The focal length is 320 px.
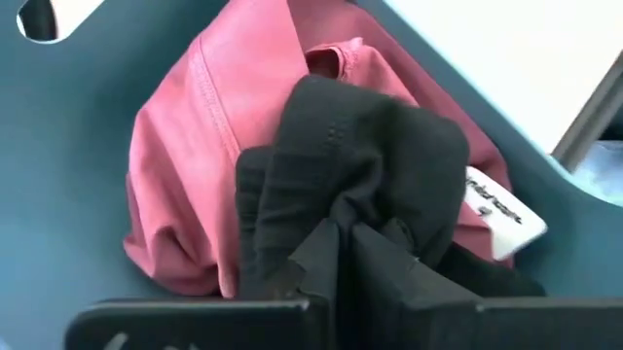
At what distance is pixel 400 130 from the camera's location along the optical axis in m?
0.123

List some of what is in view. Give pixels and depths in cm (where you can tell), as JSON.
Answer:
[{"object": "maroon-pink cloth", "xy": [180, 166]}, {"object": "small black cloth", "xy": [365, 146], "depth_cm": 11.8}]

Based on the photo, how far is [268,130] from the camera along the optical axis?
134mm

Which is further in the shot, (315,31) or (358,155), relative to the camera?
(315,31)

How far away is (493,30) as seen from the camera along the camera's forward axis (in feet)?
0.830

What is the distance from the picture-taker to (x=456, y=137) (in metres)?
0.124

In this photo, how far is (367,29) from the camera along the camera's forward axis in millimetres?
174

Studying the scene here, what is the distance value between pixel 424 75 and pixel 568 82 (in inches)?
6.75

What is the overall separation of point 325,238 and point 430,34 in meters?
0.227

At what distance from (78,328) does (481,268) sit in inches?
5.24

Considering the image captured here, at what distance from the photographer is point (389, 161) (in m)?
0.123

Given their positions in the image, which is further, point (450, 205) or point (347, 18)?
point (347, 18)

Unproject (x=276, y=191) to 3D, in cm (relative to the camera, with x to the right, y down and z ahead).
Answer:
(-1.4, 0.5, 11.6)

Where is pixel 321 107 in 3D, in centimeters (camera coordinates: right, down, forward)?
(0.3, -2.6, 11.8)

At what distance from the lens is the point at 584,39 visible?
256 mm

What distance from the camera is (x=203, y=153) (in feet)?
0.451

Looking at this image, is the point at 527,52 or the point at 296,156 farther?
the point at 527,52

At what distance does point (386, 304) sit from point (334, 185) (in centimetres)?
5.4
